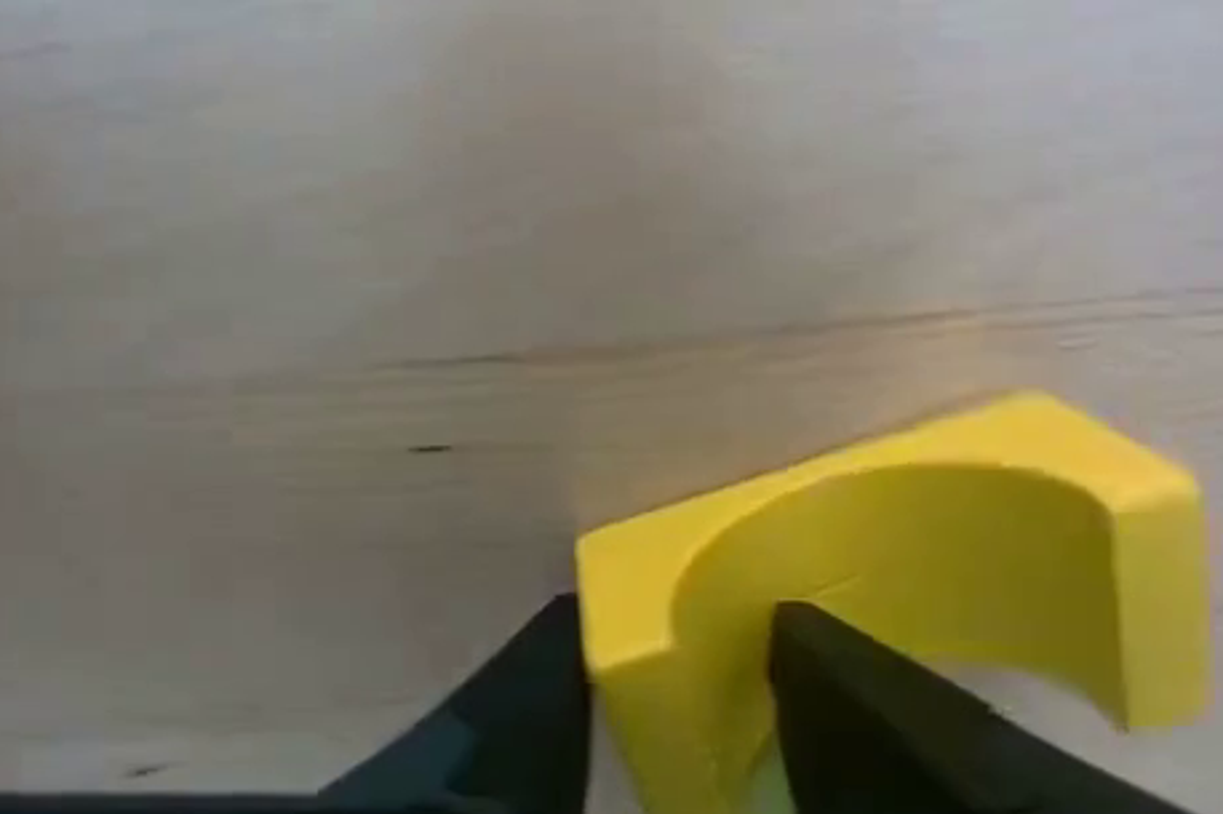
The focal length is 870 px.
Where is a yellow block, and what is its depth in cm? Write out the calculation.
Pixel: (992, 535)
Edge pixels: (604, 708), (1199, 526)
Size in the image = √((1199 - 604)² + (708 - 526)²) = 622 px
Physical size ≈ 6.3 cm
Depth = focal length · physical size / size in the image = 870 · 6.3 / 622 = 8.8 cm
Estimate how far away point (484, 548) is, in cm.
11.2
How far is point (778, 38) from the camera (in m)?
0.09
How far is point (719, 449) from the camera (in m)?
0.11
